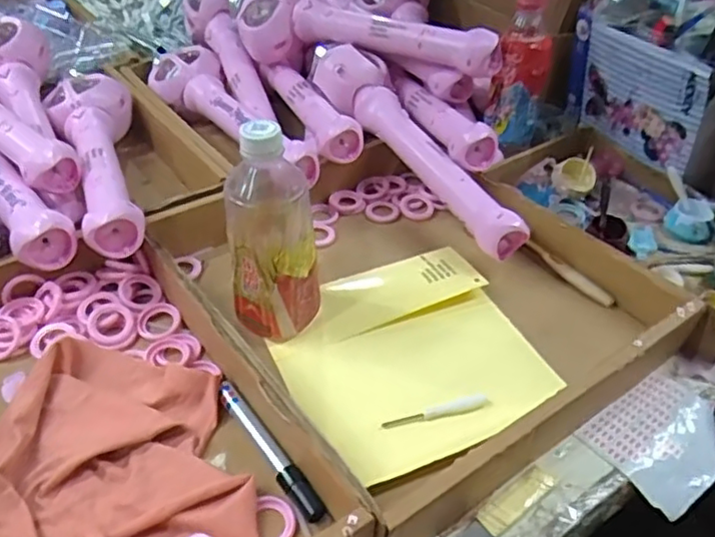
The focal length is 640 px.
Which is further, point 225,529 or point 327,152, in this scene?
point 327,152

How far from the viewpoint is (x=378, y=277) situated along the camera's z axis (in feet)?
1.99

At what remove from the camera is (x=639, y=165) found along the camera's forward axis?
74.1 centimetres

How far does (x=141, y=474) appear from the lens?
433mm

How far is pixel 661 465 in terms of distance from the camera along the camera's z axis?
1.575 ft

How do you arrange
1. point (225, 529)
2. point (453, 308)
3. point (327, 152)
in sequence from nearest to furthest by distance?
point (225, 529) → point (453, 308) → point (327, 152)

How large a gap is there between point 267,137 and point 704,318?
39.0 centimetres

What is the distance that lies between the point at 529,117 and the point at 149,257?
444mm

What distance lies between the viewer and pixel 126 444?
17.41 inches

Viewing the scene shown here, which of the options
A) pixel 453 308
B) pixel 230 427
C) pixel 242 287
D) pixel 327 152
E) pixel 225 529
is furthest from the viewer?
pixel 327 152

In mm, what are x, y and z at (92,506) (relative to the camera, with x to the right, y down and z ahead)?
(-172, 154, 415)

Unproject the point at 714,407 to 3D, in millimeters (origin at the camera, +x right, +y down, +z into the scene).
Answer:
(289, 112, 518)

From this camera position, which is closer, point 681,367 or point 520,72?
point 681,367

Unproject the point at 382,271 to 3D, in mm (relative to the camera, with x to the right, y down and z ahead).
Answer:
(24, 2, 617)

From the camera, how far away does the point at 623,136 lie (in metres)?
0.75

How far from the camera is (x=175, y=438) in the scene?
461 millimetres

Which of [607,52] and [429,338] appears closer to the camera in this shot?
[429,338]

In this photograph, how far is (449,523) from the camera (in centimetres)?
43.7

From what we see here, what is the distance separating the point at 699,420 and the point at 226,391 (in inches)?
14.71

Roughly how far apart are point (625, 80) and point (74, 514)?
674 millimetres

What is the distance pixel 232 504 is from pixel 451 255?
318mm

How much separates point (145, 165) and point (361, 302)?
0.34 metres

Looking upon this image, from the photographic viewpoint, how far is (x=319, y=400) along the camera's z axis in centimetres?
50.4
